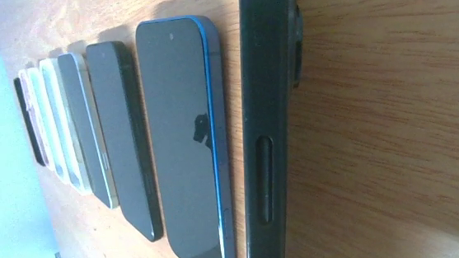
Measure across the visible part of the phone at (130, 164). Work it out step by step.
Actual span ≈ 14.5 cm
Edge pixels: (106, 42), (144, 235)
Span in the image = √((144 - 106)² + (235 - 42)²) = 197 px
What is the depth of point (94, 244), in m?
0.47
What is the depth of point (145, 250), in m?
0.30
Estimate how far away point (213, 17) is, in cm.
13.5
